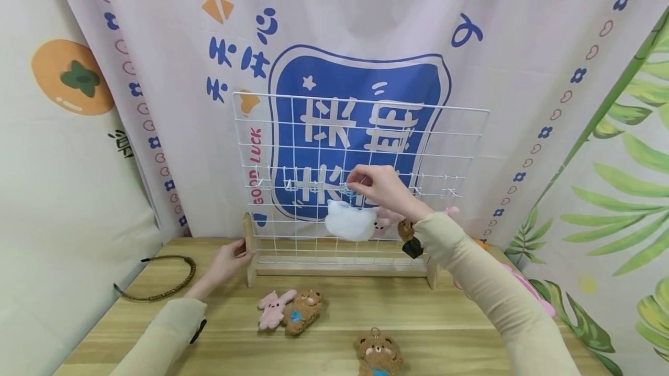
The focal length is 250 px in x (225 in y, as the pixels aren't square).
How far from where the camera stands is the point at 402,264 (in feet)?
2.146

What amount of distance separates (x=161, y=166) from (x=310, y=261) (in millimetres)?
472

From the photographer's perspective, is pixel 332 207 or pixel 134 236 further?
pixel 134 236

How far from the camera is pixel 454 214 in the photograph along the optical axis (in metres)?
0.532

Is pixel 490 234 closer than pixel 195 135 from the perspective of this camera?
No

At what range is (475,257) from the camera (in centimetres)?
33.4

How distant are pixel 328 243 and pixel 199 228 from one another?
0.394m

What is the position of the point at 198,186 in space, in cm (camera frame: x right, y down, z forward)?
(-35.1, -0.5, 66.5)

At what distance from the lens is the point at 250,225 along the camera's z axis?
1.847ft

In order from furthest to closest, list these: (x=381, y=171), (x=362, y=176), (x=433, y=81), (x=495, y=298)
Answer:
(x=433, y=81) > (x=362, y=176) > (x=381, y=171) > (x=495, y=298)

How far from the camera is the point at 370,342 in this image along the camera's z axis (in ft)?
1.538

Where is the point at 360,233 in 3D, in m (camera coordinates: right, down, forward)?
(0.051, 0.097, 0.485)

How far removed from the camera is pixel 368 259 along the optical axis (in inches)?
25.49

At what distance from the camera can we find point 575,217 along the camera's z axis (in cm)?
55.9

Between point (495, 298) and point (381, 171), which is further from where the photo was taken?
point (381, 171)

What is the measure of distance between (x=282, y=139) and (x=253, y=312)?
0.430 metres

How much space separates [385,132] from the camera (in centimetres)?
55.7

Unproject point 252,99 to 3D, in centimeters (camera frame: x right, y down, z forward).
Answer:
(-17.0, -20.4, 52.7)

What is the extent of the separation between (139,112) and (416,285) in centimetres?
80.3

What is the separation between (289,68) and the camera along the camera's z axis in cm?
51.8

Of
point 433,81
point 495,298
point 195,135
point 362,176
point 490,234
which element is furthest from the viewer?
point 490,234

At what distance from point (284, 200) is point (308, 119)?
0.253 meters

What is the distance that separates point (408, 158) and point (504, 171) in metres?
0.267
